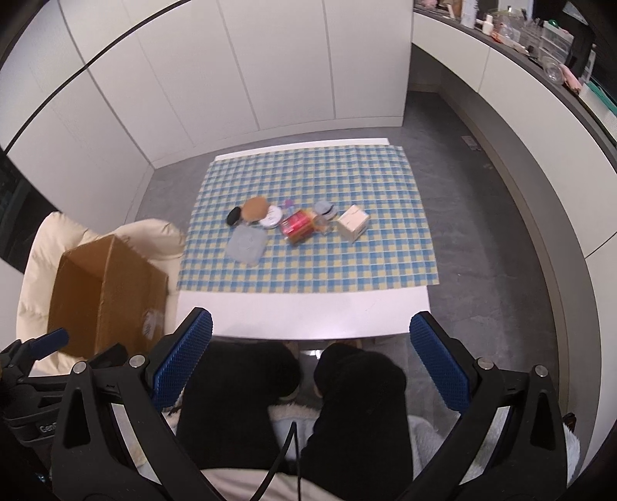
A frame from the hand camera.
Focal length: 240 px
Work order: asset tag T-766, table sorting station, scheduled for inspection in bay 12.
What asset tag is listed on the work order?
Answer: T-766
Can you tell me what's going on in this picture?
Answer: Two robot arms with blue-padded grippers reach toward a low white table where a few small items sit on a checked cloth, with a person's dark-clothed legs in front and white cabinets around the room.
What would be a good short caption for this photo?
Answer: Robot grippers at a cloth-covered table
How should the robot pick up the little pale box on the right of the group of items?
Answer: Grip opposite sides gently
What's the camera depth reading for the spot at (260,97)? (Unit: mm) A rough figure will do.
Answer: 1123
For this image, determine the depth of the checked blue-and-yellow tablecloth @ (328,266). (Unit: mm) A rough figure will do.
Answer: 482
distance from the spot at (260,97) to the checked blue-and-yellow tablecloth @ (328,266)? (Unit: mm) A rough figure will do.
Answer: 1116
